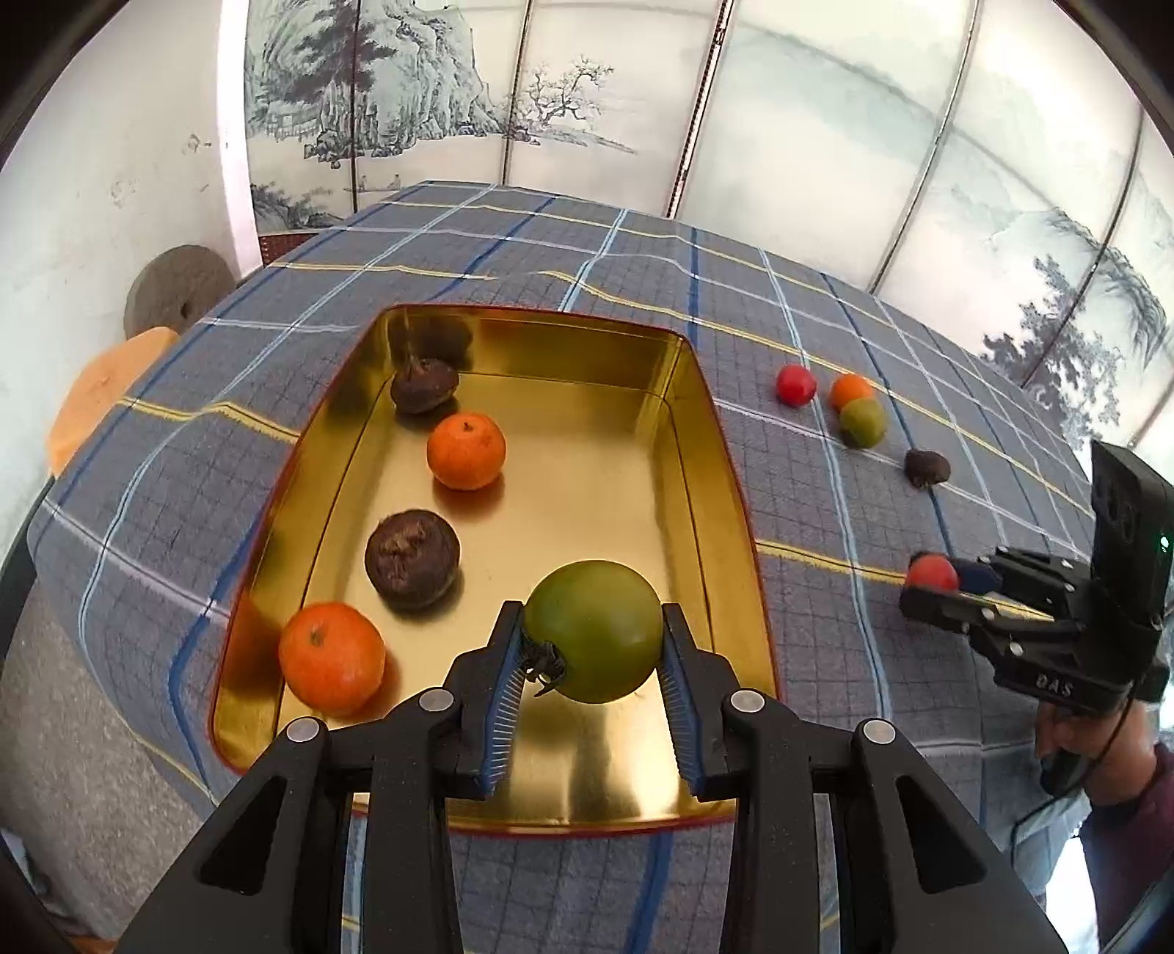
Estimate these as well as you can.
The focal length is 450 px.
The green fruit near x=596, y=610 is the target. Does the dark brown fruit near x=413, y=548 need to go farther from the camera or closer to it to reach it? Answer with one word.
closer
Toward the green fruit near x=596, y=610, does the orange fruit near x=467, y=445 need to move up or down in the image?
down
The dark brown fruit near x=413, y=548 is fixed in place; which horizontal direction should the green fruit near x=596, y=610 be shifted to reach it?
left
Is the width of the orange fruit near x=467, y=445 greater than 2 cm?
yep
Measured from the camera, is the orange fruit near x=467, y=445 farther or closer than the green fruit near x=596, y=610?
farther
